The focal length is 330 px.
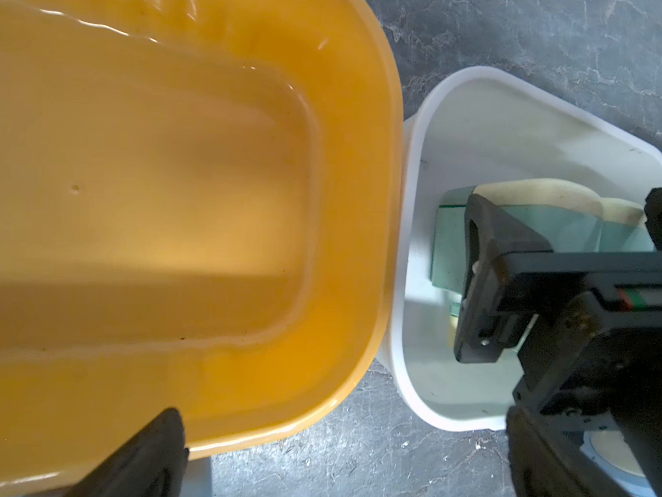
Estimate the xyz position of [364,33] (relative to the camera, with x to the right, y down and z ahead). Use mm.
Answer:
(13, -79, 126)

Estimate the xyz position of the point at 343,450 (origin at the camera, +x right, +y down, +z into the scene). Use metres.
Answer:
(0.008, 0.118, 0.204)

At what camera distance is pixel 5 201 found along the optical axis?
5.23 inches

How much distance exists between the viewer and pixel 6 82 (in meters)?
0.131

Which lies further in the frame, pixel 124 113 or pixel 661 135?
pixel 661 135

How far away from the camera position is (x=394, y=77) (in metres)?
0.130

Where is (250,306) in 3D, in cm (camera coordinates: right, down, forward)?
(-4.2, 2.8, 17.3)

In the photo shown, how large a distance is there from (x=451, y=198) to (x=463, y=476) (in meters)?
0.197

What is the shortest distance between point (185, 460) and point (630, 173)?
31.7cm

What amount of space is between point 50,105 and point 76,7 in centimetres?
3.9

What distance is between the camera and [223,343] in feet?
0.547

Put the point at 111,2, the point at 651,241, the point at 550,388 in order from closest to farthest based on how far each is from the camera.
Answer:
the point at 550,388 → the point at 111,2 → the point at 651,241

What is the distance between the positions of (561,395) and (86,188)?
201 millimetres

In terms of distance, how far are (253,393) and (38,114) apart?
0.448 ft

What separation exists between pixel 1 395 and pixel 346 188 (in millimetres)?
150

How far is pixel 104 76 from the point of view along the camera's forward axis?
5.60 inches

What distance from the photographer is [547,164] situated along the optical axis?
0.240 metres

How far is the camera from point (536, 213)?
0.503ft

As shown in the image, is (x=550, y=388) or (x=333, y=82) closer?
(x=550, y=388)

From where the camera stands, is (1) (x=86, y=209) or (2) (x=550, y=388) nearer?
(2) (x=550, y=388)

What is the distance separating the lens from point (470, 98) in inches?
6.46

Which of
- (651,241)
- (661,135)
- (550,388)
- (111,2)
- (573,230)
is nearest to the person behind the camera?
(550,388)

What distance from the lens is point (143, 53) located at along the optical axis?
147mm
